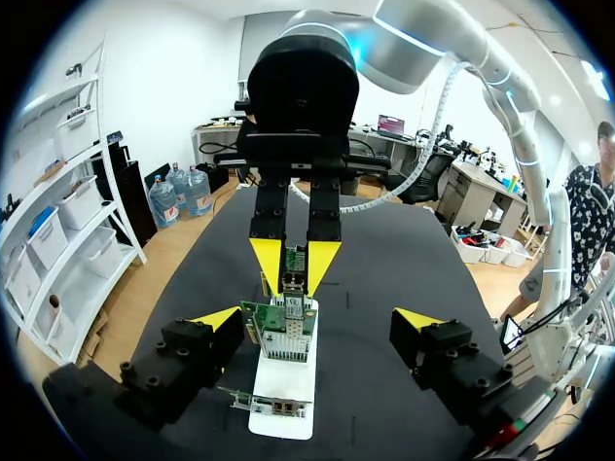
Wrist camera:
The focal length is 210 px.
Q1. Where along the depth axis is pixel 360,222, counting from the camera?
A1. That's 0.545 metres.

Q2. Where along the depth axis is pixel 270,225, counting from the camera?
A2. That's 0.131 metres.

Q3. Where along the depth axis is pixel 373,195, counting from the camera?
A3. That's 2.382 metres.

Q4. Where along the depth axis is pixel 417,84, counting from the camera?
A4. That's 0.181 metres.

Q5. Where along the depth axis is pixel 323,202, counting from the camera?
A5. That's 0.137 metres.

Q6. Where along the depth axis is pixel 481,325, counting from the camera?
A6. That's 0.276 metres.

